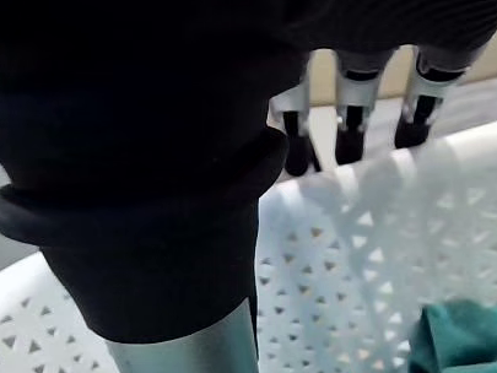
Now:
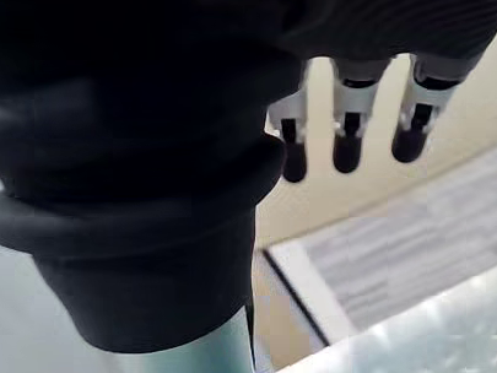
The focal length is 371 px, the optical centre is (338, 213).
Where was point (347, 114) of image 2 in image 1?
on the gripper
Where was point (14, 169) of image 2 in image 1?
on the gripper
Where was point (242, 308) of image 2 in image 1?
on the gripper
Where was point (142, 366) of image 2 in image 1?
on the gripper
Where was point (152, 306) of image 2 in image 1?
on the gripper
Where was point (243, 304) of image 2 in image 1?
on the gripper
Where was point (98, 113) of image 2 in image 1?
on the gripper
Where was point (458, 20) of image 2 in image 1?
on the gripper
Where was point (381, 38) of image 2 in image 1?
on the gripper
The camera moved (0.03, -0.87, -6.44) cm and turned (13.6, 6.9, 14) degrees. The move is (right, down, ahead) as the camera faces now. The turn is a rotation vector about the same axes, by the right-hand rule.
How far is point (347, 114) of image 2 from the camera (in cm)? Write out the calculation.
Match in image 1: it moves with the camera, so can't triangulate
Estimated depth ≈ 14.2 cm
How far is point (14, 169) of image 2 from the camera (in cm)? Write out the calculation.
Match in image 1: it moves with the camera, so can't triangulate
Estimated depth ≈ 4.6 cm
